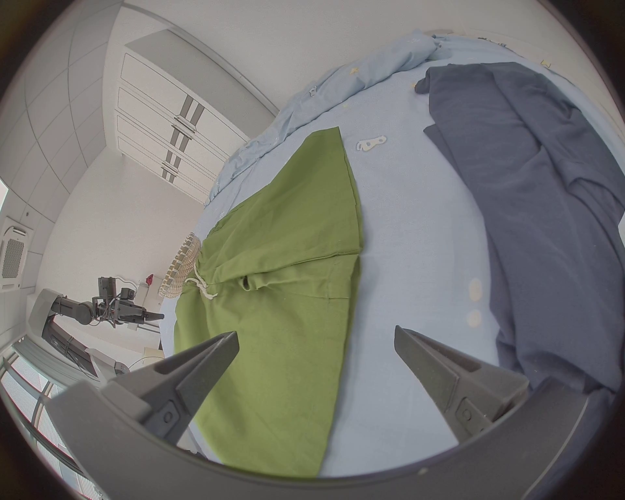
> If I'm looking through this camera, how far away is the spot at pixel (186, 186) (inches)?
Depth: 73.5 in.
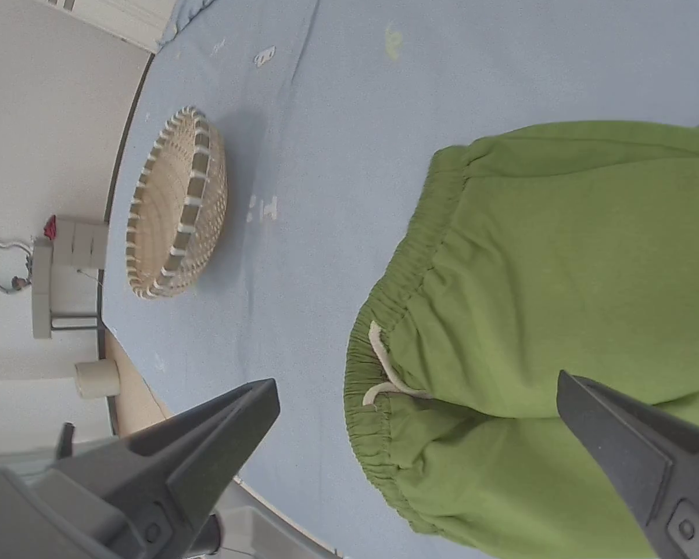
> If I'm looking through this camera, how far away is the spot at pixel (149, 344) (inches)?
Depth: 23.4 in.
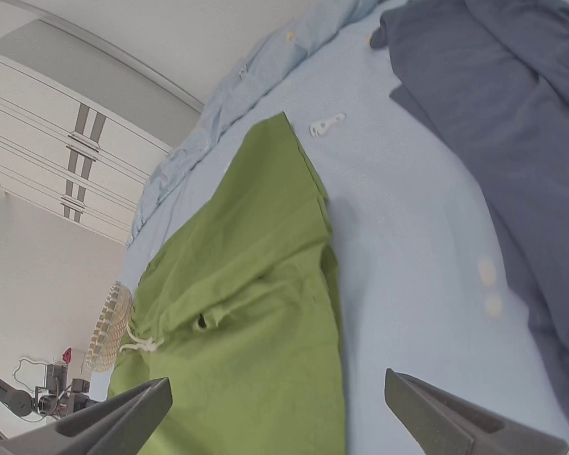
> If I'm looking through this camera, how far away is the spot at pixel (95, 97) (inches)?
Depth: 40.0 in.
